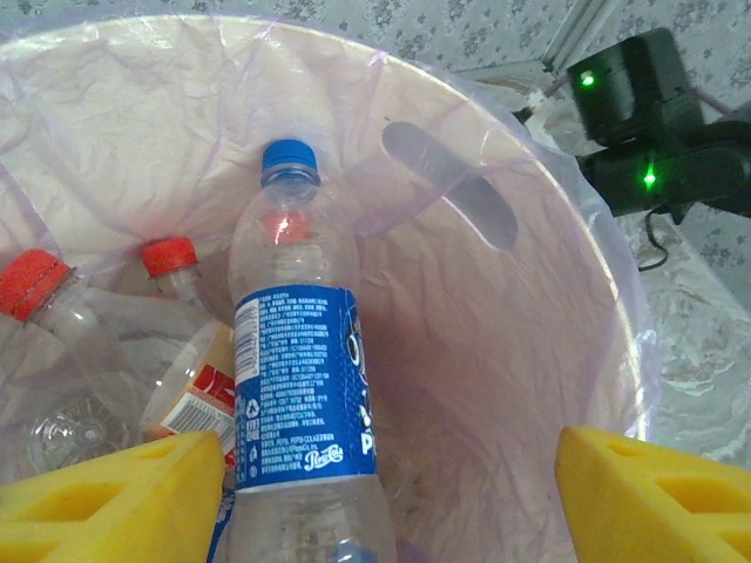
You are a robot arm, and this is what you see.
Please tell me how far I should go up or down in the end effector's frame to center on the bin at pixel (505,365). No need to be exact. Down 7 cm.
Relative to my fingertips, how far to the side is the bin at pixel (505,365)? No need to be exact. Right 6 cm.
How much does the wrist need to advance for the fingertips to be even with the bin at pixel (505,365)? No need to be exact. 12 cm.
